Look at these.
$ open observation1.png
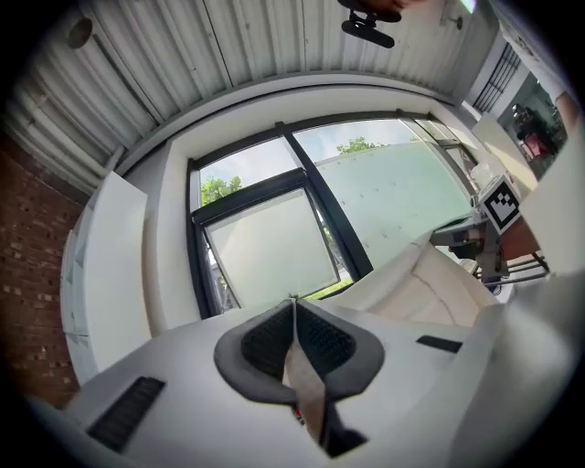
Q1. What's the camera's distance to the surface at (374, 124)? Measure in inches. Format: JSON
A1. {"answer_in": 47.3}

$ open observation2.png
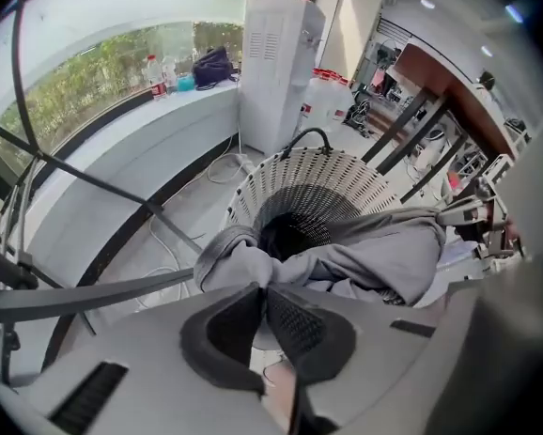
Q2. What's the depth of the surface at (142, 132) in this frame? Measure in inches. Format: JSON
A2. {"answer_in": 13.0}

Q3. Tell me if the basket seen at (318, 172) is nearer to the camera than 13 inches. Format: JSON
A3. {"answer": false}

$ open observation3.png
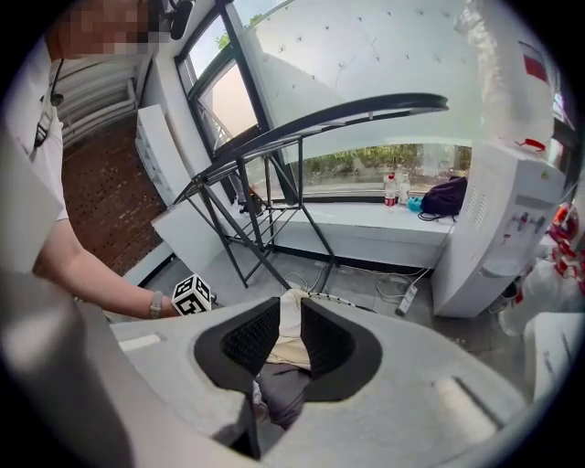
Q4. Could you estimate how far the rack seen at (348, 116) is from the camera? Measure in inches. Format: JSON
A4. {"answer_in": 6.1}

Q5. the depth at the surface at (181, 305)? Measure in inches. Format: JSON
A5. {"answer_in": 8.8}

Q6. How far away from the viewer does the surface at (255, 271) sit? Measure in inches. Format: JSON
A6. {"answer_in": 48.6}

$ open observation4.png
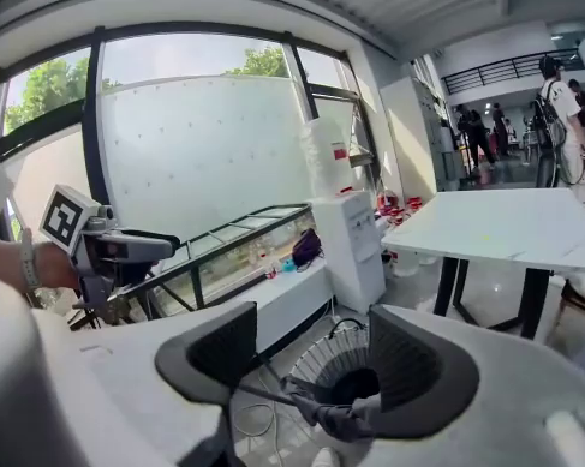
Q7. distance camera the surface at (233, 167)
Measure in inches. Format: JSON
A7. {"answer_in": 48.7}

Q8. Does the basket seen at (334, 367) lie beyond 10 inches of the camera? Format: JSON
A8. {"answer": true}

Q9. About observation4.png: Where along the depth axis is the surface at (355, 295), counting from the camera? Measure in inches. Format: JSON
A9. {"answer_in": 45.9}

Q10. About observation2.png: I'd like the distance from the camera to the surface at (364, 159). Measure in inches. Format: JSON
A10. {"answer_in": 31.5}

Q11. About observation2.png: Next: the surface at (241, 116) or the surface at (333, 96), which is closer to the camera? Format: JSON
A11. {"answer": "surface at (241, 116)"}

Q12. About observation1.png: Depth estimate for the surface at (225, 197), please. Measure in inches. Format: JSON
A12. {"answer_in": 35.5}

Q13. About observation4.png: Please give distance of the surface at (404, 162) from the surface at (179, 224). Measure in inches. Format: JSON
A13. {"answer_in": 87.1}

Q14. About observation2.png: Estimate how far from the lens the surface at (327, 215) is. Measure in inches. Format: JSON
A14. {"answer_in": 20.5}

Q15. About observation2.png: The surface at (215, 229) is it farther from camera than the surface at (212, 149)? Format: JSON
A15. {"answer": false}

